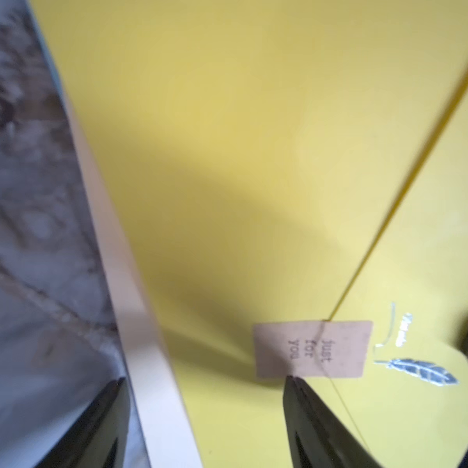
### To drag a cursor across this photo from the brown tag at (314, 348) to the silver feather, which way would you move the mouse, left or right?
right

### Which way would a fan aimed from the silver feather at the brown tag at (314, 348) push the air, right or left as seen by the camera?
left

